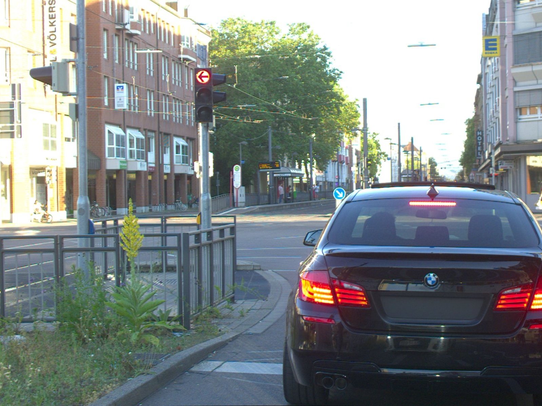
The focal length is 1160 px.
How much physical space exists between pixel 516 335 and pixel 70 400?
120 inches

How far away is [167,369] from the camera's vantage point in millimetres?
8674

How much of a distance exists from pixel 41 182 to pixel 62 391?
5949cm

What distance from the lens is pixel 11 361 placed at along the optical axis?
850cm

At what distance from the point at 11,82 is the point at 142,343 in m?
57.3

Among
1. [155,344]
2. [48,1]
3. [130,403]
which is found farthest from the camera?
[48,1]

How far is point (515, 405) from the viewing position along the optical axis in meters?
6.43

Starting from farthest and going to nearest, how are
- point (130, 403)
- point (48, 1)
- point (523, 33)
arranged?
point (48, 1) > point (523, 33) > point (130, 403)

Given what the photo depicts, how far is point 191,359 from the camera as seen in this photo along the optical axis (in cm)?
948

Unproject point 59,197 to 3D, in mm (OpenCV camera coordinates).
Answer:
(-12508, -311, 68641)

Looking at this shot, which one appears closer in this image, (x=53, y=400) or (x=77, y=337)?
(x=53, y=400)

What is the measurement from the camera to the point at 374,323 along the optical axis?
6.68m

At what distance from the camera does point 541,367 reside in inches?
255

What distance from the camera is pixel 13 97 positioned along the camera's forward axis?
64.8 m

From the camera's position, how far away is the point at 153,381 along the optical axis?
322 inches

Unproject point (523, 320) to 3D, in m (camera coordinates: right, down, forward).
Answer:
(1.43, 0.66, 6.59)

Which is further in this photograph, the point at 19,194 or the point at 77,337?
the point at 19,194

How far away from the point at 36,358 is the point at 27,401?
2024mm

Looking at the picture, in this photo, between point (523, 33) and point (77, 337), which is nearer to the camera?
point (77, 337)

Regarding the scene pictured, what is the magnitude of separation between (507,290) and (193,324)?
5.20 metres

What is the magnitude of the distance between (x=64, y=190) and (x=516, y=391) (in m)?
63.7

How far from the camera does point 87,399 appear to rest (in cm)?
765

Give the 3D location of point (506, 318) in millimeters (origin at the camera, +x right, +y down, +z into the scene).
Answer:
(1323, 643, 6526)
